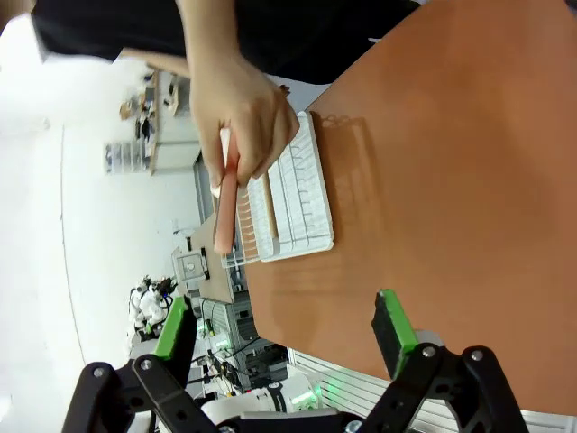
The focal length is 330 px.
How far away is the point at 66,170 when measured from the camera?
16.673 feet

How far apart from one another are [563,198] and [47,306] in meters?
6.27

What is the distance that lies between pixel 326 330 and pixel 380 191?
0.38m

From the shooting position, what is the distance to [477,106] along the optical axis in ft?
1.17

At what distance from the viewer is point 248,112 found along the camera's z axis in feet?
1.01

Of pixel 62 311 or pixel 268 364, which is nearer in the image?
pixel 268 364

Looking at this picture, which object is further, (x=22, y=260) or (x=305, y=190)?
(x=22, y=260)

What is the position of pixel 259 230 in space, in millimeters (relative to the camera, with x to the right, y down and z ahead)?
(-93, 25, 1023)

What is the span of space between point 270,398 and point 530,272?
0.88 meters

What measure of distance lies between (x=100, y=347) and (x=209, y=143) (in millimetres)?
5787

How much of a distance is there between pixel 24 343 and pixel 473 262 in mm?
6348

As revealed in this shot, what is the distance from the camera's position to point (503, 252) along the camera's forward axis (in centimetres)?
35.1

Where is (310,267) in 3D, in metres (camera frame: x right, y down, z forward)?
(0.052, 0.109, 0.784)

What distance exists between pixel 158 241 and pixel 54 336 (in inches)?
103.02

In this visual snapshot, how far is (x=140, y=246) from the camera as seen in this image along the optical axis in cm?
537.1

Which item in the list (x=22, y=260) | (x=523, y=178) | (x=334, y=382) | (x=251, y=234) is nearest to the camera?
(x=523, y=178)

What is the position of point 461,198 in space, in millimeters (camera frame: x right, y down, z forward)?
(235, -33, 403)

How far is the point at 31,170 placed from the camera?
4.75 meters

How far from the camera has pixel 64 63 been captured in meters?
3.88

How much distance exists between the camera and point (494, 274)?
36.5 cm

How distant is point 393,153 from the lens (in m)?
0.50

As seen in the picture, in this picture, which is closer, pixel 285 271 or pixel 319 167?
pixel 319 167

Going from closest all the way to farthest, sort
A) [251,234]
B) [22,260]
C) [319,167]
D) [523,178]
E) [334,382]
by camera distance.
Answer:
1. [523,178]
2. [319,167]
3. [334,382]
4. [251,234]
5. [22,260]
